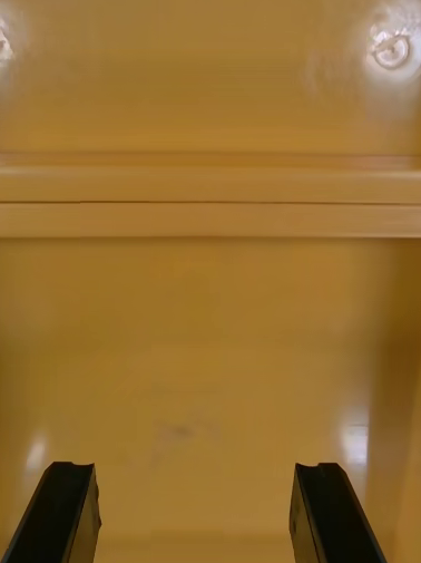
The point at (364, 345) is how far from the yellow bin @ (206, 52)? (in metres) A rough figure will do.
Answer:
approx. 0.20 m
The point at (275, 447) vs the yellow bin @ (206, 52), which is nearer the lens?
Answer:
the yellow bin @ (206, 52)
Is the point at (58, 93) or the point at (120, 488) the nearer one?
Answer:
the point at (58, 93)
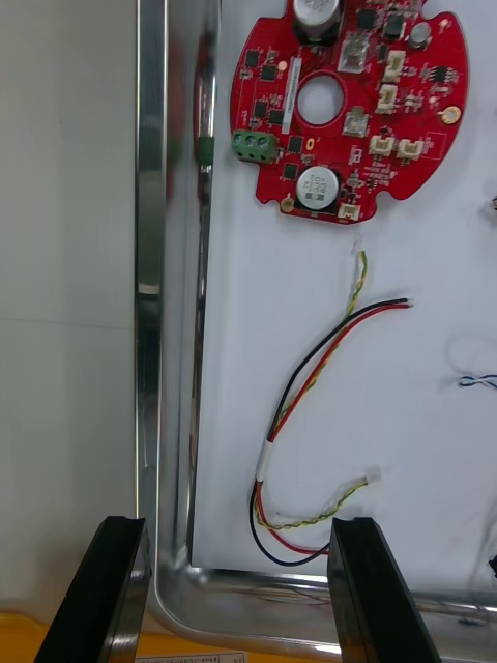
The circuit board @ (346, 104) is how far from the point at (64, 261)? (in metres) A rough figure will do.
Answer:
approx. 0.14 m
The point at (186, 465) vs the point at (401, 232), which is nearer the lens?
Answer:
the point at (401, 232)
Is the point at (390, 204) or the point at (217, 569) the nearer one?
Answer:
the point at (390, 204)
